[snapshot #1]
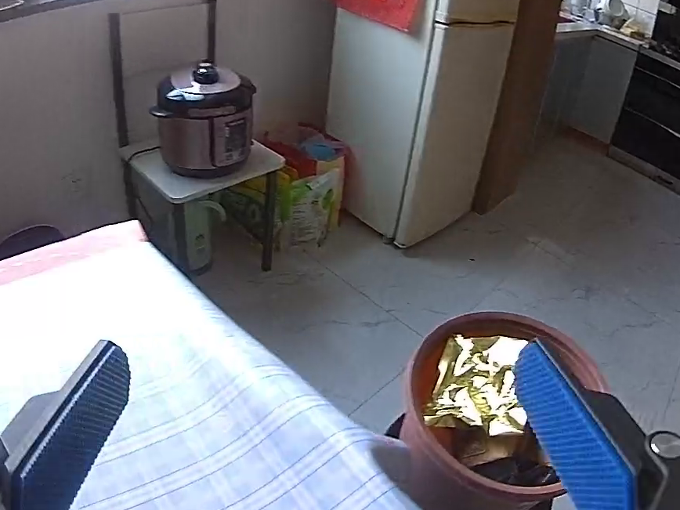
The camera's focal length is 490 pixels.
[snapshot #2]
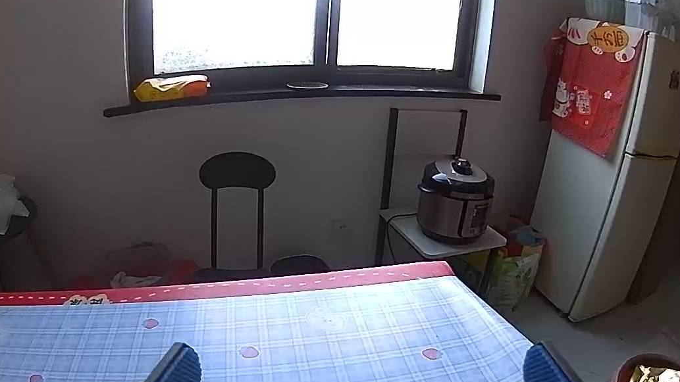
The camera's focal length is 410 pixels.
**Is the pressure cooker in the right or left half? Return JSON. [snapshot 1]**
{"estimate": "left"}

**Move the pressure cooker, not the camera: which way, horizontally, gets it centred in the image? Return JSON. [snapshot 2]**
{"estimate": "left"}

